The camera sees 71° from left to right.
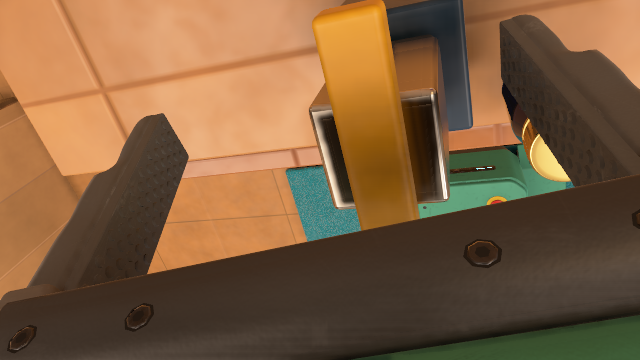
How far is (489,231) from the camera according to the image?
6.1cm

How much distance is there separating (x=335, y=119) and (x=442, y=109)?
1.40 inches

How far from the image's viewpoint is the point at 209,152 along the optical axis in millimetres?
308

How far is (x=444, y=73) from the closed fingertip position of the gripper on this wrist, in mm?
50

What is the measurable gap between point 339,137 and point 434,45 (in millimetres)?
53

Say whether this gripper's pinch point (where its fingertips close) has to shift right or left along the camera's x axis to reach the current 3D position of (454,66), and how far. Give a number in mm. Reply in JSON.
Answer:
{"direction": "right", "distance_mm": 48}

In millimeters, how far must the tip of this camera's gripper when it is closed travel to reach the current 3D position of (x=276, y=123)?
138

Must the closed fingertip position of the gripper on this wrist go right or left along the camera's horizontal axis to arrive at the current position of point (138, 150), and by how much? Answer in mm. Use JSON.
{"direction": "left", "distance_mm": 58}

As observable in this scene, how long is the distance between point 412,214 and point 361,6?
54 mm

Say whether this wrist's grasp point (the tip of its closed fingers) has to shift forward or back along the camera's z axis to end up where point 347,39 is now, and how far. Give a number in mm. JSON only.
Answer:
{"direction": "back", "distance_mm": 51}

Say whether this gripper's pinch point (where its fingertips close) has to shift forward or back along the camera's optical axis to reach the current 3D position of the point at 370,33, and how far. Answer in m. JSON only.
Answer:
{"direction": "back", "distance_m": 0.053}

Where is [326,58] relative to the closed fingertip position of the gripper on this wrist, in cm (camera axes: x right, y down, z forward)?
(-0.1, 0.1, -4.8)

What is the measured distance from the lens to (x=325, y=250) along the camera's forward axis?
67 millimetres

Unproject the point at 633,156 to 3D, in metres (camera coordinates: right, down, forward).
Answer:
(0.057, -0.004, 0.081)

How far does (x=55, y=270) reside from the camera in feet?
0.335

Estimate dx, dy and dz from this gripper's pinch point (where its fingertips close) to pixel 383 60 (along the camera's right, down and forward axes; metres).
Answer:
(0.011, 0.002, -0.050)

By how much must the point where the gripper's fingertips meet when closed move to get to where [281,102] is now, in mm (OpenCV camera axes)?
(-26, -19, 126)

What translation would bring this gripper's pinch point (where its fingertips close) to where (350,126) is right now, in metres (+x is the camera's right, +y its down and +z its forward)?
(0.005, 0.015, -0.040)

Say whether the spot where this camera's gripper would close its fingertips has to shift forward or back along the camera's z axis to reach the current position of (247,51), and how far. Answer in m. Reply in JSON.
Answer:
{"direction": "forward", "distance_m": 0.113}

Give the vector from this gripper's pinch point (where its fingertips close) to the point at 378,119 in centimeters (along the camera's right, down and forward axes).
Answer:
(1.1, 1.4, -4.3)
